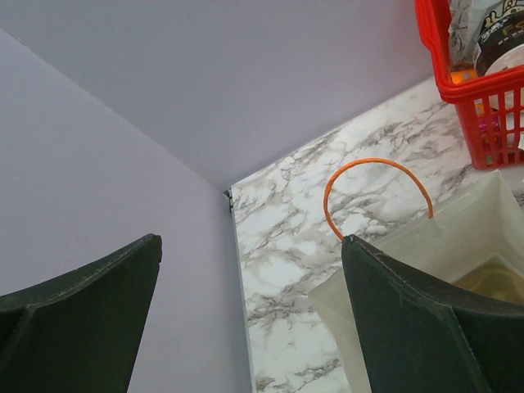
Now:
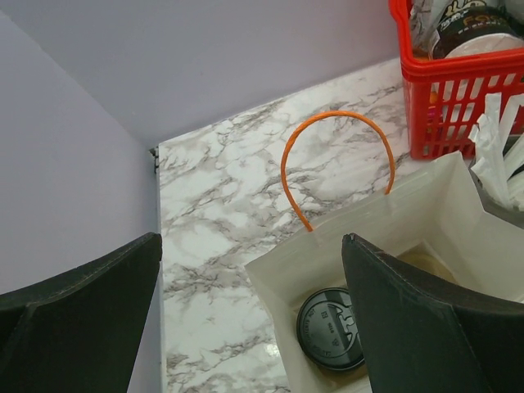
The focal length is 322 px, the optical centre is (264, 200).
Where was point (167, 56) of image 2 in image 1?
[229, 112]
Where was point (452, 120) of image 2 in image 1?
[508, 128]
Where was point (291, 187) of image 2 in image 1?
[354, 212]
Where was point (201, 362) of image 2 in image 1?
[286, 384]
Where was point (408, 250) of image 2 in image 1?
[480, 265]
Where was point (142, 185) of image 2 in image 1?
[220, 224]
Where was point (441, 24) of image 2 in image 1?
[481, 37]
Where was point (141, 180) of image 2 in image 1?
[219, 220]
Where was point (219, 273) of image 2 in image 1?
[295, 300]
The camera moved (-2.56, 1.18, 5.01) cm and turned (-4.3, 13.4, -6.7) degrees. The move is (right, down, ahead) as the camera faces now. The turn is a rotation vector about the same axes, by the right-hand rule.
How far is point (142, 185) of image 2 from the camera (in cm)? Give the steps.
Match in image 1: (220, 224)
Lens distortion: small
Without the rotation = (220, 224) rotated by (4.3, -13.4, 6.7) degrees = (138, 190)
Disparity in y = 190 - 185 = 5 px, too small to triangulate
Estimated depth ≈ 70.6 cm
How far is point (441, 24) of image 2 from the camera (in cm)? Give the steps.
Match in image 1: (481, 37)
Lens distortion: small
Without the rotation = (481, 37) rotated by (4.3, -13.4, 6.7) degrees = (407, 48)
Disparity in x = 407 - 441 = -34 px
Pixels from centre = 407 - 264 = 143 px
Depth = (focal length × move right - pixels from centre × move ahead) / disparity = (322 × (-2.56) - 143 × 5.01) / (-34) = (-824.32 - 716.43) / (-34) = -1540.75 / (-34) = 45.3 cm
